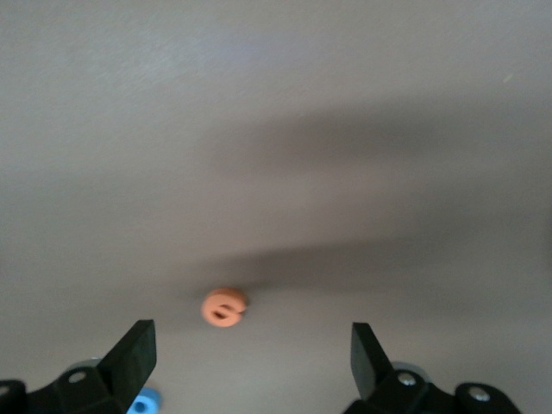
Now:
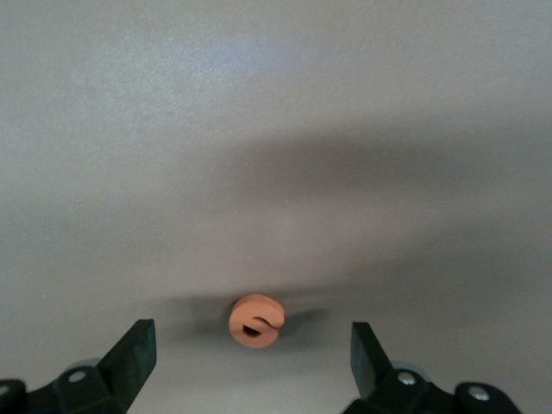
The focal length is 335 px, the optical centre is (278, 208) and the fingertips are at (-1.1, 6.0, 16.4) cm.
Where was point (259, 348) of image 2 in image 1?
[226, 327]
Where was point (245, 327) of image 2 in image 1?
[214, 312]
